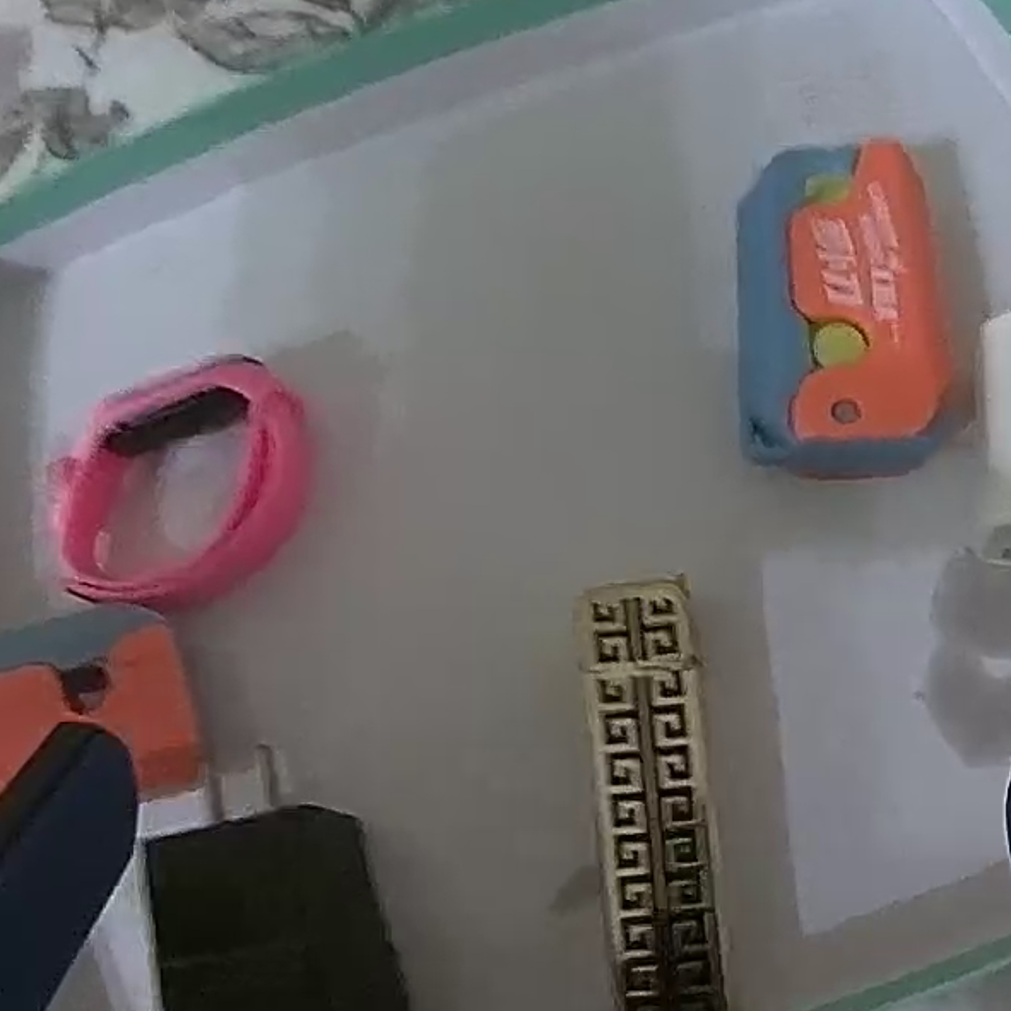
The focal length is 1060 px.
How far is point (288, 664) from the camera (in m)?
0.212
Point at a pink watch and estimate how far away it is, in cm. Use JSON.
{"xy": [187, 479], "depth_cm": 23.6}
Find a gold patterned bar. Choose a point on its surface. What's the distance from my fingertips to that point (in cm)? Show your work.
Where the fingertips would meet: at (570, 711), depth ≈ 12.9 cm
Gold patterned bar: at (657, 827), depth ≈ 17.1 cm
Ahead = object depth − fingertip depth = 17.1 − 12.9 = 4.2 cm
Right of the fingertips ≈ 1.5 cm
Down from the fingertips ≈ 3.3 cm
Total distance = √(ahead² + right² + down²) = √(4.2² + 1.5² + 3.3²) = 5.5 cm
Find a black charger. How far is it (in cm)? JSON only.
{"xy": [281, 946], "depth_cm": 16.1}
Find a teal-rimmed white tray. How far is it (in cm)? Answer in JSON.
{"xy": [409, 31], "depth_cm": 24.9}
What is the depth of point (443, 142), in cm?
26.3
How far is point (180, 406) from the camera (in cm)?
22.4
